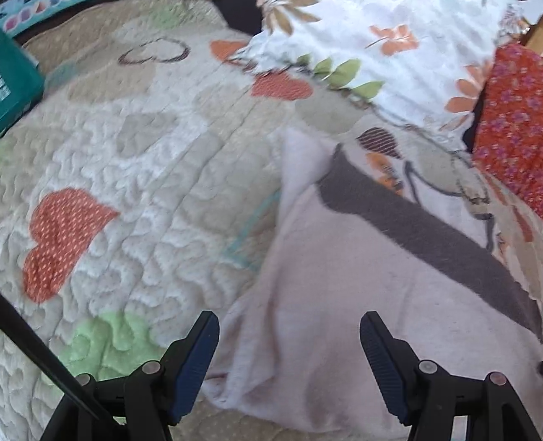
farther item, the surface at (362,106) vs the surface at (124,335) ... The surface at (362,106).
distance to the surface at (483,148) minus distance to the surface at (305,32) ... 10.2 centimetres.
the surface at (482,360) depth (from camera) ... 15.2 centimetres.
additional distance the surface at (89,198) beyond the surface at (156,370) ... 9.7 centimetres.
the surface at (482,360) to the surface at (483,148) straight line ... 49.0 centimetres.
